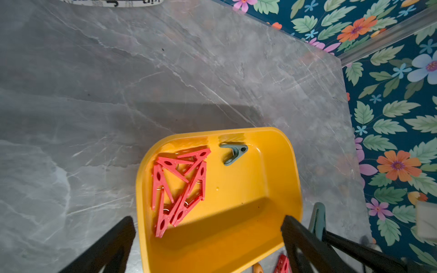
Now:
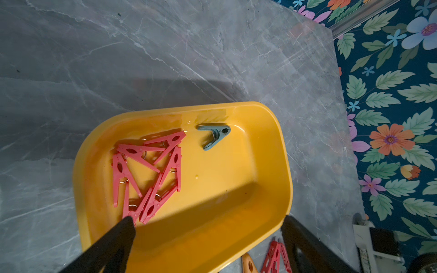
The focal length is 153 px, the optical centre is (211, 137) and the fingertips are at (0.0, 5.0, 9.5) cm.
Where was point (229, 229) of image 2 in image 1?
[243, 239]
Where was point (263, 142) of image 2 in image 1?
[276, 162]
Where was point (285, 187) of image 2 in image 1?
[295, 204]
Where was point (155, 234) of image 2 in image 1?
[181, 237]
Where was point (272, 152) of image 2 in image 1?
[285, 172]
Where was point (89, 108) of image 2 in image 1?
[136, 125]
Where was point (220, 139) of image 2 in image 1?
[238, 156]
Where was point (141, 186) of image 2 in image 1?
[173, 194]
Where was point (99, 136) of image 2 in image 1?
[154, 152]
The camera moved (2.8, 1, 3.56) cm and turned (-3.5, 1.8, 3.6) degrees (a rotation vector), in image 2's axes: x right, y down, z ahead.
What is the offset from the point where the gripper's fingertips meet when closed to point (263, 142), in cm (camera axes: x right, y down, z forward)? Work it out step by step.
In image 1: (276, 162)
Lens distortion: small
With the camera's turn undone = (276, 162) rotated by (3.5, -1.8, -3.6) degrees = (271, 148)
Disparity in x = 271 - 263 = 8 px, too small to triangulate
Depth: about 24.4 cm
Right of the camera = (x - centre x) * depth / focal length = (263 - 211) * 24.4 / 153 = 8.3 cm
Down from the camera = (y - centre y) * depth / focal length = (142 - 137) * 24.4 / 153 = 0.8 cm
From the fingertips = (right, down, depth) - fingertips = (8.3, 0.8, 24.4) - (0.0, 5.0, 9.5) = (8.3, -4.2, 14.9) cm
Between the fingers? no
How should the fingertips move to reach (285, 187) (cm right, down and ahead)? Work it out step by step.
In image 1: (295, 204)
Lens distortion: small
With the camera's turn undone = (295, 204) rotated by (3.5, -1.8, -3.6) degrees = (291, 187)
Disparity in x = 291 - 285 = 6 px, too small to triangulate
Depth: about 21.8 cm
Right of the camera: about 10.6 cm
Down from the camera: about 6.8 cm
From the fingertips = (right, down, depth) - fingertips = (10.6, 6.8, 21.8) - (0.0, 5.0, 9.5) = (10.6, 1.8, 12.3) cm
Between the fingers? no
